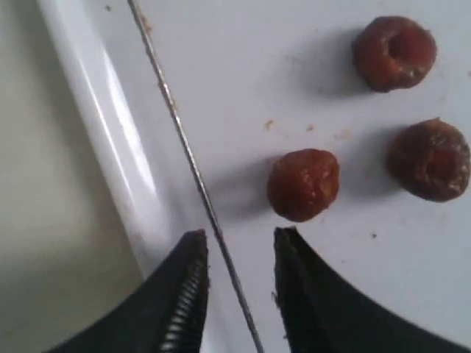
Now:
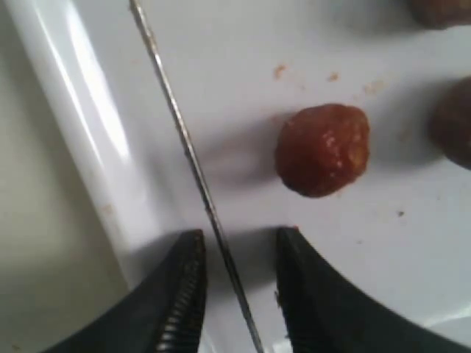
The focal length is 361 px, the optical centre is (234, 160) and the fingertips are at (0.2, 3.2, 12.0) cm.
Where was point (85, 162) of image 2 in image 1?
[120, 198]
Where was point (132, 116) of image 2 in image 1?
[157, 162]
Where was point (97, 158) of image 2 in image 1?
[130, 194]
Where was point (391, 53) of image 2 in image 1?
[352, 109]
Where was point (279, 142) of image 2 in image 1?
[270, 179]
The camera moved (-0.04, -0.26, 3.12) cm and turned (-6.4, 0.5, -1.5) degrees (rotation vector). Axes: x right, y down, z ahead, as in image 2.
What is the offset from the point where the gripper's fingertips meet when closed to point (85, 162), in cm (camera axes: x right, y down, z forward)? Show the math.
Same point in image 1: (120, 198)
Lens distortion: small
Corrected for the turn = (120, 198) rotated by (6.4, -0.5, 1.5) degrees = (117, 155)
Disparity in x = 117 - 85 = 32 px
Pixels from centre = 117 - 234 = -117 px
Depth = (focal length * move right - pixels from centre * move ahead) / disparity = (361 * (-0.04) - (-117) * 3.12) / 32 = (-14.44 - (-365.04)) / 32 = 350.6 / 32 = 11.0 cm
Right of the camera = (x - centre x) * depth / focal length = (85 - 234) * 11.0 / 361 = -4.5 cm
Down from the camera = (y - centre y) * depth / focal length = (162 - 160) * 11.0 / 361 = 0.1 cm
From the fingertips = (right, down, depth) - fingertips = (-4.5, 0.1, 11.0) - (0.2, 3.2, 12.0) = (-4.7, -3.1, -1.0) cm
Between the fingers? no
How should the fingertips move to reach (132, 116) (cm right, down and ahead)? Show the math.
Same point in image 1: (157, 162)
Lens distortion: small
Corrected for the turn = (157, 162) rotated by (6.4, -0.5, 1.5) degrees = (154, 119)
Disparity in x = 154 - 132 = 22 px
Pixels from centre = 154 - 234 = -80 px
Depth = (focal length * move right - pixels from centre * move ahead) / disparity = (361 * (-0.04) - (-80) * 3.12) / 22 = (-14.44 - (-249.6)) / 22 = 235.16 / 22 = 10.7 cm
Right of the camera = (x - centre x) * depth / focal length = (132 - 234) * 10.7 / 361 = -3.0 cm
Down from the camera = (y - centre y) * depth / focal length = (116 - 160) * 10.7 / 361 = -1.3 cm
From the fingertips = (right, down, depth) - fingertips = (-3.0, -1.3, 10.7) - (0.2, 3.2, 12.0) = (-3.2, -4.5, -1.3) cm
Between the fingers? no
